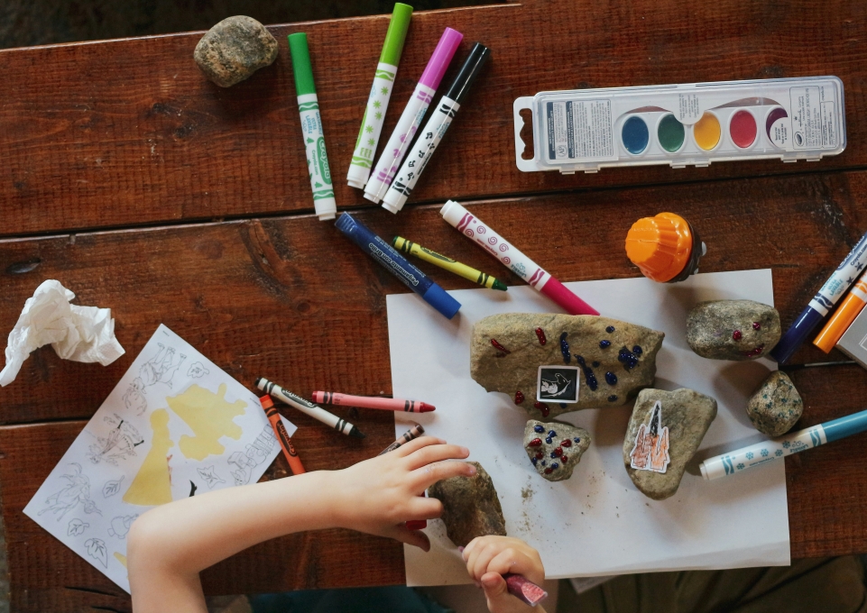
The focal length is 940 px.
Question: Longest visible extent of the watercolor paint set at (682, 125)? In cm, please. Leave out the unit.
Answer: 23.3

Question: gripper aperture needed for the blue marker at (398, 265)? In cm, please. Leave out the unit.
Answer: 1.4

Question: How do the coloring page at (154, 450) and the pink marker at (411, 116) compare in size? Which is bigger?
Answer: coloring page

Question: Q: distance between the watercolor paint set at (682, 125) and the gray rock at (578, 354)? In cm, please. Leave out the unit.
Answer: 17.8

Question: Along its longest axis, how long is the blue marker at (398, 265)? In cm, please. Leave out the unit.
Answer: 10.9

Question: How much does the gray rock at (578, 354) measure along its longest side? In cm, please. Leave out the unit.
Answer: 13.0

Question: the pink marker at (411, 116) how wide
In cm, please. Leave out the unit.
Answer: 1.3

